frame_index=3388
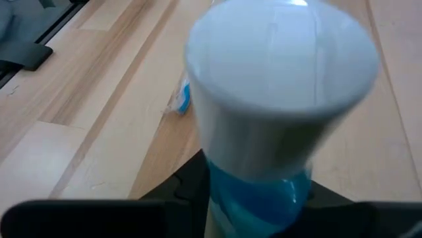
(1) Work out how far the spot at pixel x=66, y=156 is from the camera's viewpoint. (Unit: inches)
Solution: 4.9 inches.
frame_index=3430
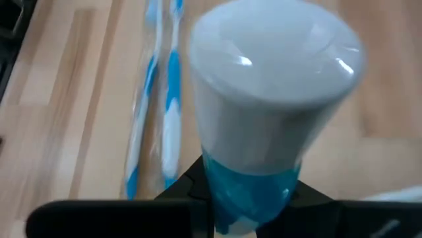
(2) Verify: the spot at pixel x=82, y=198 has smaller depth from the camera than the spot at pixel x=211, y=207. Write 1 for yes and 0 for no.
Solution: 0
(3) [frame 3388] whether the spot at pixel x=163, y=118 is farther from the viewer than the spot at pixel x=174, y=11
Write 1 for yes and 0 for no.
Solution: 0
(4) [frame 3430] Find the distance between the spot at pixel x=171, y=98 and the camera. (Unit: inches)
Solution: 6.7 inches.
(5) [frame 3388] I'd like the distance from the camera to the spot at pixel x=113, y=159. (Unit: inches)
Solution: 4.7 inches.
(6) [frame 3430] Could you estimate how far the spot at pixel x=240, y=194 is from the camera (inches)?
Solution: 2.5 inches.
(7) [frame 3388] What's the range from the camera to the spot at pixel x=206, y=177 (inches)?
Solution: 3.1 inches.
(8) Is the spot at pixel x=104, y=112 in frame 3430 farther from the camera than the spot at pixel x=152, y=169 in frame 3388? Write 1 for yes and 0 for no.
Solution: 1
